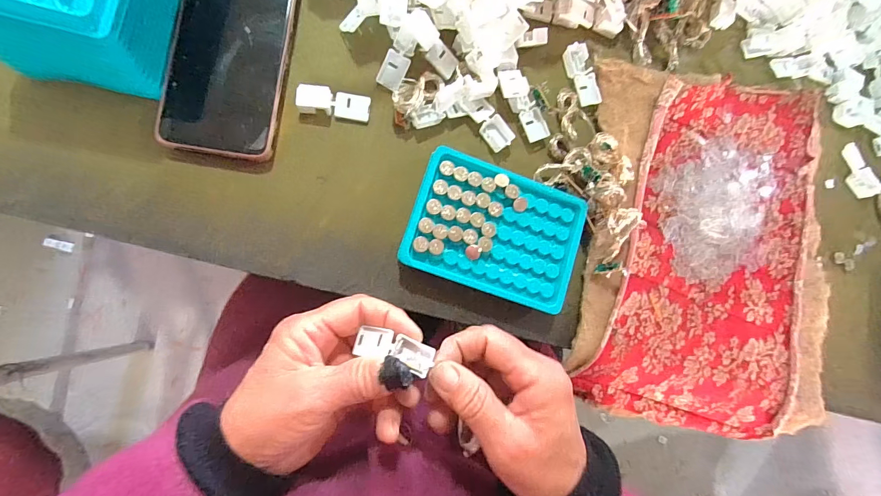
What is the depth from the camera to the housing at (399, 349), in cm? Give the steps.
Opposite edges: (356, 336), (434, 363)
True size parallel to the image plane ≈ 5.2 cm
Size in pixels = √((434 − 356)² + (363 − 336)²) = 83 px
Focal length ≈ 380 px
Distance from the camera = focal length × true size / size in pixels = 380 × 5.2 / 83 = 23.8 cm
